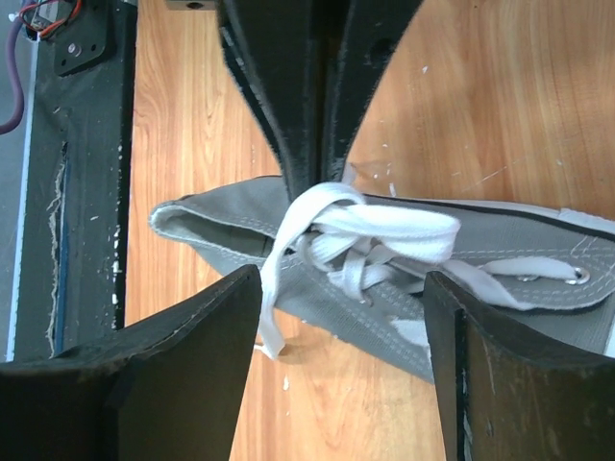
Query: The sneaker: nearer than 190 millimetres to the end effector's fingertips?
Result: yes
